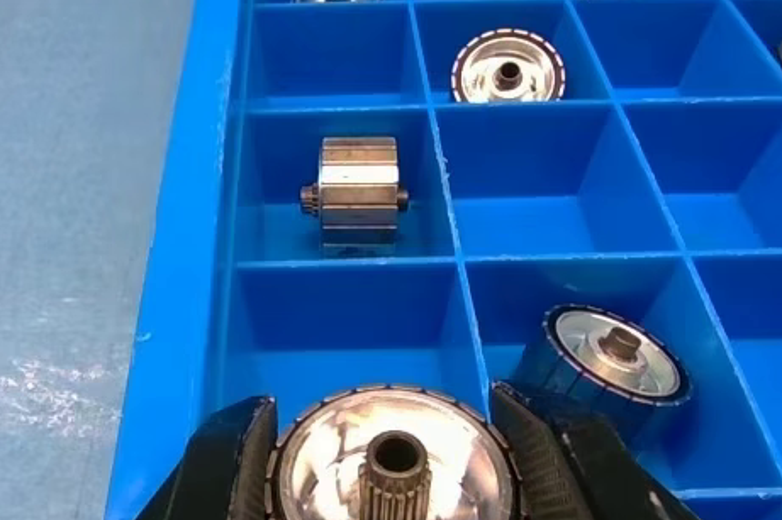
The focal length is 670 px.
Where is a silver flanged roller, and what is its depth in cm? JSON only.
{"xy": [396, 508], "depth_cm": 8.8}
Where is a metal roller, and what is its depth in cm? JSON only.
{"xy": [592, 356], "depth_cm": 14.5}
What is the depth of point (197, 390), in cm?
11.1
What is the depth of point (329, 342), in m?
0.172
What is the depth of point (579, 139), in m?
0.194
